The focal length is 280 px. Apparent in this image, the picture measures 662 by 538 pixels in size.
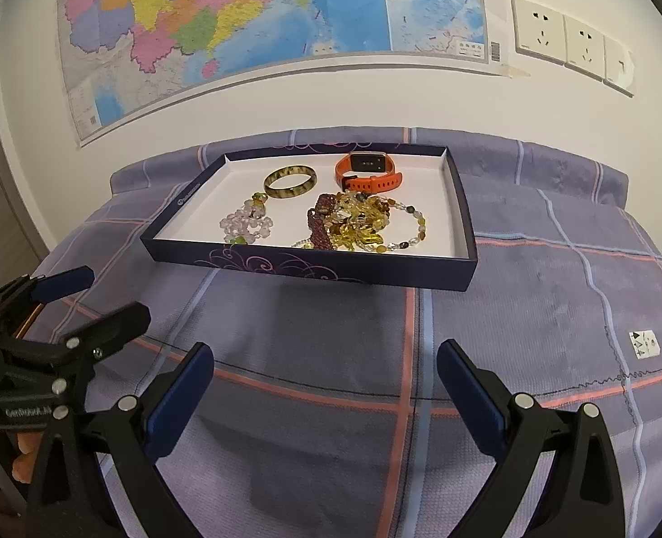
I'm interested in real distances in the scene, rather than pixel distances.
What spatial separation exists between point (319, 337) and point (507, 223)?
208 mm

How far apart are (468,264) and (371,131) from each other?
0.267m

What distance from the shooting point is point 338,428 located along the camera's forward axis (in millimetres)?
125

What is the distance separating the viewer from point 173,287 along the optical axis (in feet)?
0.717

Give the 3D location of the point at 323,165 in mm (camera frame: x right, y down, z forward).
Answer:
(-9, -129, 327)

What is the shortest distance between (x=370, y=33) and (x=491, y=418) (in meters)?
0.404

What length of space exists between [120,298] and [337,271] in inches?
8.41

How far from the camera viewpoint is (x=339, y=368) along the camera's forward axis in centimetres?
15.2

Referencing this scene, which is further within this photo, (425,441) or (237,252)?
(237,252)

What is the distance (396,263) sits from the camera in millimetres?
175

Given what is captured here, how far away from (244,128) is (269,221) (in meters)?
0.243

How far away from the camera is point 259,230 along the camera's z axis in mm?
253

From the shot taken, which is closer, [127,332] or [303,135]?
[127,332]

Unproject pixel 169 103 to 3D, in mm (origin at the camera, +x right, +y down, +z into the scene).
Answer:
(-294, -302, 376)

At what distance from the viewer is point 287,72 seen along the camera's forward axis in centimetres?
32.4

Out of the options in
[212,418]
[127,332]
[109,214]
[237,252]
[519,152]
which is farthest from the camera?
[109,214]

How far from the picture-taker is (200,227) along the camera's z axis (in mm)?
278

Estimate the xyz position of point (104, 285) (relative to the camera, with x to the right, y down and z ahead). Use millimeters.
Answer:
(-251, 19, 231)

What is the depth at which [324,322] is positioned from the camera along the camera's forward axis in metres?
0.178

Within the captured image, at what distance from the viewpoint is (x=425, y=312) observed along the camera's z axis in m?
0.174

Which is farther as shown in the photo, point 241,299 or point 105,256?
point 105,256

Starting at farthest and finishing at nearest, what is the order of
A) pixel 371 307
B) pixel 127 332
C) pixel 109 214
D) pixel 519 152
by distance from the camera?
pixel 109 214, pixel 519 152, pixel 371 307, pixel 127 332
